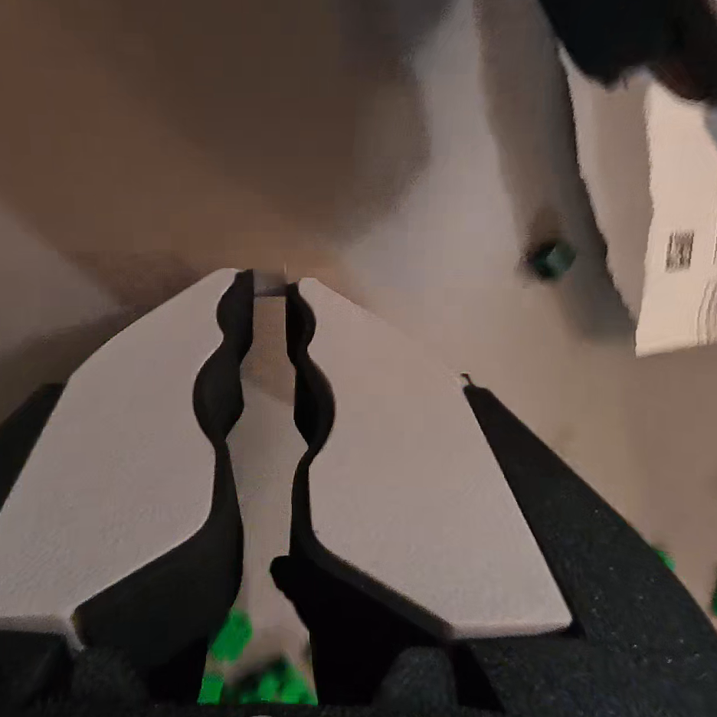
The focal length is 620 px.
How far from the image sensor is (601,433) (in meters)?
0.215

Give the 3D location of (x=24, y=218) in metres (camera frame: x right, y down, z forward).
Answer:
(-0.085, -0.036, 0.143)

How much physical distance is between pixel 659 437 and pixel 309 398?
0.532 feet

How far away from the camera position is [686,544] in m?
0.230

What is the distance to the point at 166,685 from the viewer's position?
0.525 ft

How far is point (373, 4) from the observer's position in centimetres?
17.9

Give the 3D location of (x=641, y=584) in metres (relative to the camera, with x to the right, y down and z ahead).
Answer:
(0.029, 0.024, 0.074)

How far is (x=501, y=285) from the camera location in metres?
0.199

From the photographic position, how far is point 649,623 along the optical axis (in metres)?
0.070

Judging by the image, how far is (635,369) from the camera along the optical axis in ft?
0.722

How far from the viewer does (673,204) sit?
0.194 metres

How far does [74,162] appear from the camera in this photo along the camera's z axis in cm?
14.7

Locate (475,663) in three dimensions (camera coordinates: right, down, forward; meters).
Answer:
(0.011, 0.030, 0.065)
